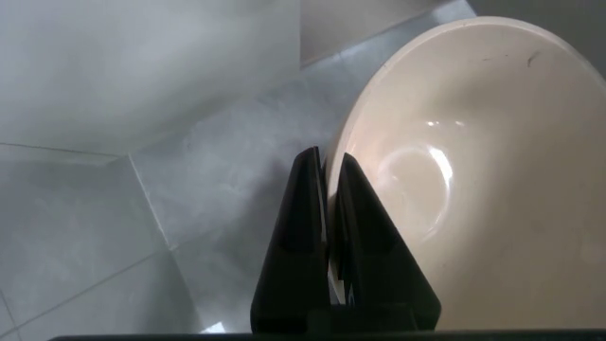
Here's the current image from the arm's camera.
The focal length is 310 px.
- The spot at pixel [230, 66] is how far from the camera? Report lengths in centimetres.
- 43 cm.
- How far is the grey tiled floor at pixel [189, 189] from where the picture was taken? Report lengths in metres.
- 0.69 m.
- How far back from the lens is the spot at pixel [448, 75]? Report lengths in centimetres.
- 14 cm.
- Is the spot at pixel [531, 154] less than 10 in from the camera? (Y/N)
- Y.
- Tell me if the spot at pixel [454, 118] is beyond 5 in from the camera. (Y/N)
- Y.
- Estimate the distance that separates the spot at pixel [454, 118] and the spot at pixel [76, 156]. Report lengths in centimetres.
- 55 cm.
